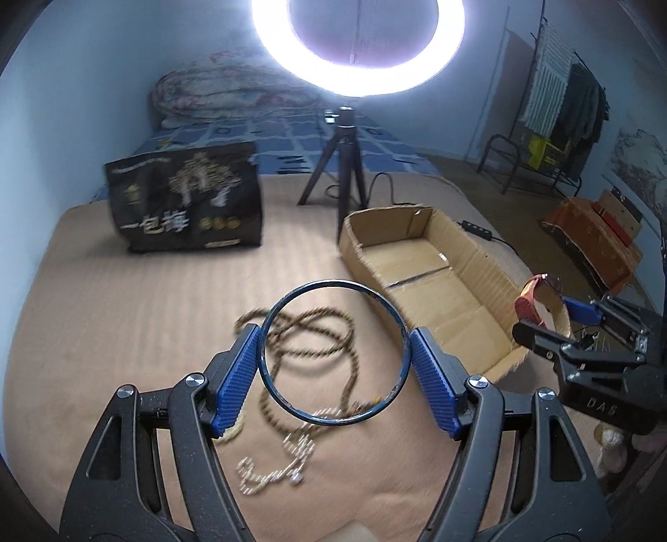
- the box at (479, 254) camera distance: 0.322 metres.
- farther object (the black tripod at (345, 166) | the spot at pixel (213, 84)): The spot at pixel (213, 84).
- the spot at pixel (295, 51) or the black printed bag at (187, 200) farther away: The black printed bag at (187, 200).
